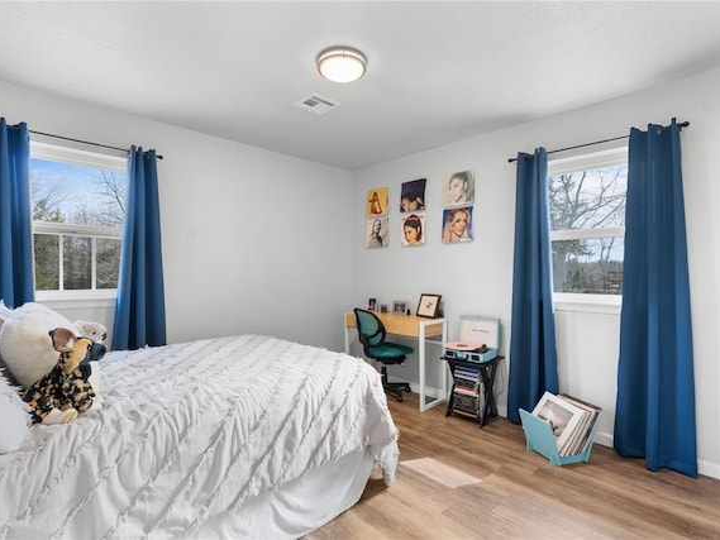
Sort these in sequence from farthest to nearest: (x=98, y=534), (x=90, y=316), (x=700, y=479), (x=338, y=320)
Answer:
(x=338, y=320), (x=90, y=316), (x=700, y=479), (x=98, y=534)

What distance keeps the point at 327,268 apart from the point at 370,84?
2.30 m

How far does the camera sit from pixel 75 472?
1.25 metres

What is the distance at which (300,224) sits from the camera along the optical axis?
418 centimetres

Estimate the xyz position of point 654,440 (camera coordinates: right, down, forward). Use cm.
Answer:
(185, 107, 238)

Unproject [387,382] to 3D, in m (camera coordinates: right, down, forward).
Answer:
(0.30, 1.21, 4.08)

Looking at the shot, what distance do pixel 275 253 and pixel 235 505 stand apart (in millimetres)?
2677

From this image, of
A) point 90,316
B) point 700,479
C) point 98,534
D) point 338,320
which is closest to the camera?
point 98,534

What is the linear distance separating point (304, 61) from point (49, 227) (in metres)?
2.22

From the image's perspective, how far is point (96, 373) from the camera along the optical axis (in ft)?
5.61

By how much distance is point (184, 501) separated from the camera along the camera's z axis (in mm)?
1450

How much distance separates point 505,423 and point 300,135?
3.06 m

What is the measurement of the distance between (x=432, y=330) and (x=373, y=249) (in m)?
1.26

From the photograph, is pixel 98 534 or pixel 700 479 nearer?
pixel 98 534

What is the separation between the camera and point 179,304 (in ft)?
10.9

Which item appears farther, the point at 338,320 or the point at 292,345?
the point at 338,320

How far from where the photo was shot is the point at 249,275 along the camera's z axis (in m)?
3.77

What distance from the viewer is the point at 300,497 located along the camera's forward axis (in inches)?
71.9

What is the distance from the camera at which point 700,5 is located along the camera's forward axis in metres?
1.77

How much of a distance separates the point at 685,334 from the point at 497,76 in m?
1.97

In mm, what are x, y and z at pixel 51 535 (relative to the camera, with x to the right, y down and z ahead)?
(-941, 811, 1166)

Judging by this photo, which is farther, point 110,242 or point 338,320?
point 338,320

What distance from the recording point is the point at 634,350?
252cm
